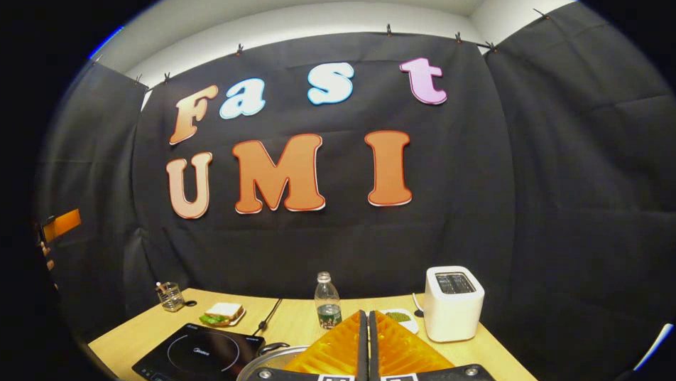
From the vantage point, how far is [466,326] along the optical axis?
35.0 cm

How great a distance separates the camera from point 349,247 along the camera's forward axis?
2.611 feet

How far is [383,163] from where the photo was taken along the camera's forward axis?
808 millimetres

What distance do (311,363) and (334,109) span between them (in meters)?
0.874

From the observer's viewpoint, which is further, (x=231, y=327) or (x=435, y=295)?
(x=231, y=327)

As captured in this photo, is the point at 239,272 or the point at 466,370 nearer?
the point at 466,370

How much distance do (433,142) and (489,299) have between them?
77.8cm

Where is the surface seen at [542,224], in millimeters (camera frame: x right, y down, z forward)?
(710, 115, 549)

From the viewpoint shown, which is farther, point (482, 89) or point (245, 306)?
point (482, 89)

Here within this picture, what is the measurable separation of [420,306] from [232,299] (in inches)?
26.18

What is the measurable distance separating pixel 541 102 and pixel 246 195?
3.929 ft

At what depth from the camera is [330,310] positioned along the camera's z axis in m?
0.447

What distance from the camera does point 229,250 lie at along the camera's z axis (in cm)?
82.7

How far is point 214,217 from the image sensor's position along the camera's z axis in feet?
2.758

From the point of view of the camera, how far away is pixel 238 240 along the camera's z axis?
2.703 feet

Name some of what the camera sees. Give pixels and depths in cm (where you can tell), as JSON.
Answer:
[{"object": "white toaster", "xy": [453, 294], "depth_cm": 37.5}, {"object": "sandwich", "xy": [222, 313], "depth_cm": 52.1}, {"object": "wooden table", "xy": [506, 370]}, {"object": "black induction cooktop", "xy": [197, 362]}, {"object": "water bottle", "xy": [326, 300]}, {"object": "steel pot", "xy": [263, 362], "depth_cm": 29.6}]

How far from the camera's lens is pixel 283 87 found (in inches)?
34.05

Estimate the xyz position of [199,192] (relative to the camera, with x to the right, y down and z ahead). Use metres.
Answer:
(-0.598, -0.008, 0.852)
